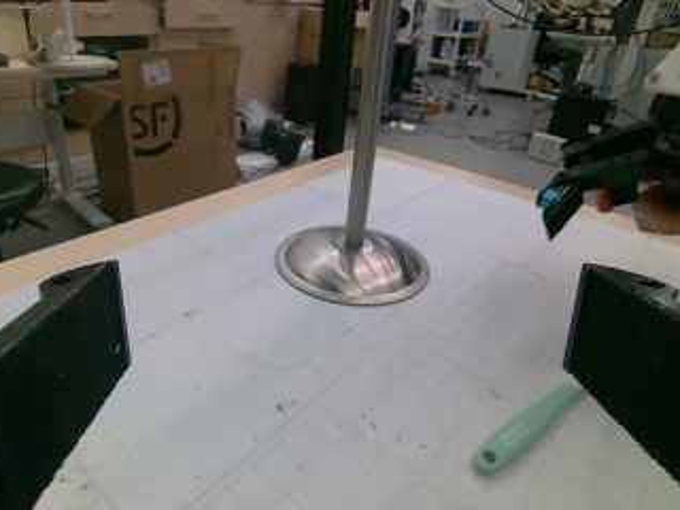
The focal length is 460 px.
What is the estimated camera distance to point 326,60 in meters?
1.751

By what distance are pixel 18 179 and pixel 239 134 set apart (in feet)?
5.414

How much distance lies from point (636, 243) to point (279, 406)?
50.2cm

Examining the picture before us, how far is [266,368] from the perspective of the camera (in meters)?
0.322

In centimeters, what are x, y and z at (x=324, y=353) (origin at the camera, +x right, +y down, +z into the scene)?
(-1.3, 7.4, 34.4)

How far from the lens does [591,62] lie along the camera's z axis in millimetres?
3467

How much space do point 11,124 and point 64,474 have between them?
192.6 centimetres

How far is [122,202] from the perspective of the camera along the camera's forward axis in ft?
5.630

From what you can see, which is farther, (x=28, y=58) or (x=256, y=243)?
(x=28, y=58)

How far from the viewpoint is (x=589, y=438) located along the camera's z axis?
0.303 meters

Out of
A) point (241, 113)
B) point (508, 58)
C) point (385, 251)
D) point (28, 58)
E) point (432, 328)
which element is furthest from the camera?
point (508, 58)

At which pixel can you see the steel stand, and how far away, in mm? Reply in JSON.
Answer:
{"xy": [353, 262], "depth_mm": 451}

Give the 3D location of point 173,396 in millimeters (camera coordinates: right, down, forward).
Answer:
(-109, 92, 290)

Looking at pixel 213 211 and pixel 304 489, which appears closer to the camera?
pixel 304 489

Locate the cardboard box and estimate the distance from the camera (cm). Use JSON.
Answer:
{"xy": [158, 128], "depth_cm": 163.6}

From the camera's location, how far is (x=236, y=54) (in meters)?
1.794

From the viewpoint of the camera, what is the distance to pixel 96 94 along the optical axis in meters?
1.526

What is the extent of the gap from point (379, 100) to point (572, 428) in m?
0.280

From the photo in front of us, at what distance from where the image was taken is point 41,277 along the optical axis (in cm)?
39.1
